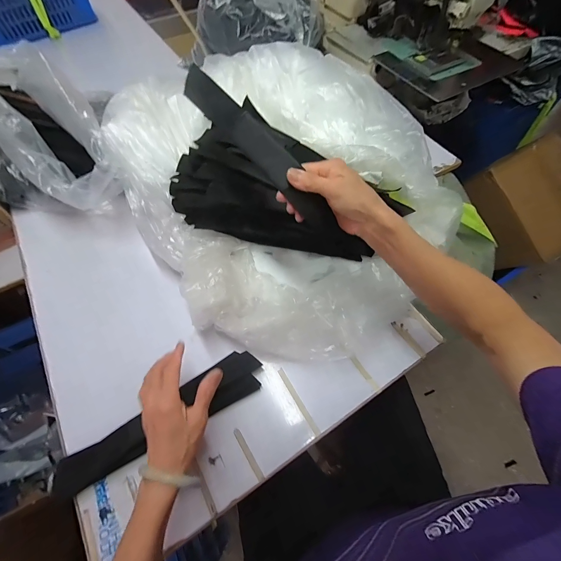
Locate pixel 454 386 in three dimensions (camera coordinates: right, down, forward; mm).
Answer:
(672, 410, 1082)

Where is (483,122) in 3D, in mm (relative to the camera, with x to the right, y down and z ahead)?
(978, -759, 1345)

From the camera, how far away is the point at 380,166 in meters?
0.542

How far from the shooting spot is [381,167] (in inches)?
21.32

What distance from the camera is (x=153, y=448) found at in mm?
303

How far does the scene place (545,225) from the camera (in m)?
1.231

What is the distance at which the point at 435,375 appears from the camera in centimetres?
112.6

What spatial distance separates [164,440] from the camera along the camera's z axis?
30.3cm

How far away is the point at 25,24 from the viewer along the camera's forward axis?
0.972 m

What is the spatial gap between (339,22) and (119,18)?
2.726ft

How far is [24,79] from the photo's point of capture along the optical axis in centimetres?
64.4

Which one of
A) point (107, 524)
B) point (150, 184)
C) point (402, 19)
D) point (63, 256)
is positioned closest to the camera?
point (107, 524)

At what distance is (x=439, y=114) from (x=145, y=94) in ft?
2.780

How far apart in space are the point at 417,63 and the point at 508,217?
2.067 feet

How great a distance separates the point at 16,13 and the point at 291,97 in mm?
1102

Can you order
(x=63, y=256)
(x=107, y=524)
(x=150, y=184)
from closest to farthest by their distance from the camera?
(x=107, y=524)
(x=150, y=184)
(x=63, y=256)

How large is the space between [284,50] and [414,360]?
719mm

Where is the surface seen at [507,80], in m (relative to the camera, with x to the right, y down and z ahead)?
(0.947, -0.832, 1.165)

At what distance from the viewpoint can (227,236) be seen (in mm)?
521

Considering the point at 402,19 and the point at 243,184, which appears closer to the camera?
the point at 243,184

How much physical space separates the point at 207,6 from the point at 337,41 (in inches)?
15.68

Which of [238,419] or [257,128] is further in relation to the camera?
[238,419]

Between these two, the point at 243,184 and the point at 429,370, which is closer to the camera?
the point at 243,184
